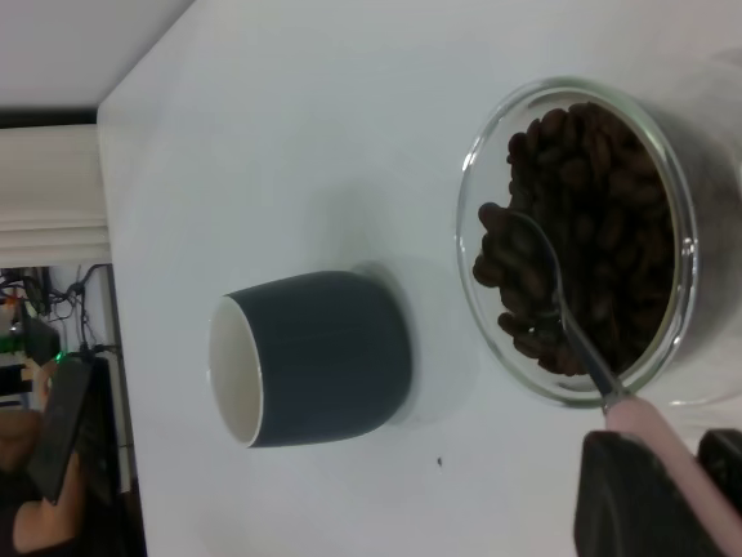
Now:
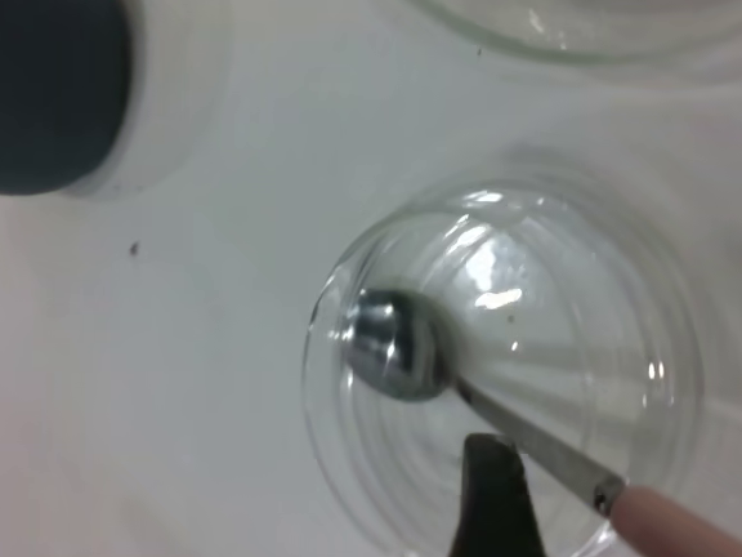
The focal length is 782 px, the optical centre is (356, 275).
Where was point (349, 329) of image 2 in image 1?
hidden
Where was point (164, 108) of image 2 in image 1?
[437, 364]
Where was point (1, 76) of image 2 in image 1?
[339, 377]
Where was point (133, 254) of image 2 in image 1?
[439, 464]
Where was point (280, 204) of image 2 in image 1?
[533, 431]
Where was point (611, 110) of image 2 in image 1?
[733, 378]
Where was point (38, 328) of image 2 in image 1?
[380, 516]
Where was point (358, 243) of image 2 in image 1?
hidden
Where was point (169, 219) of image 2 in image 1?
[458, 440]
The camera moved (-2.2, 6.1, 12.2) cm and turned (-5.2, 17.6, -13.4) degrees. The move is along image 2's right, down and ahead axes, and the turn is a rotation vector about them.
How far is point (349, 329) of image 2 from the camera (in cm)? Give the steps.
Match in image 1: hidden, so can't triangulate
Depth: about 21.2 cm
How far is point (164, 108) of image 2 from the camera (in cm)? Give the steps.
Match in image 1: (437, 364)
Lens distortion: small
With the camera's turn undone = (437, 364) rotated by (5.2, -17.6, 13.4) degrees = (182, 282)
Disparity in y = 282 - 108 = 174 px
Pixels from centre = 282 - 275 = 7 px
Depth = (focal length * move down - pixels from centre * move ahead) / disparity = (782 * 6.1 - 7 * 12.2) / 174 = (4770.2 - 85.4) / 174 = 4684.8 / 174 = 26.9 cm
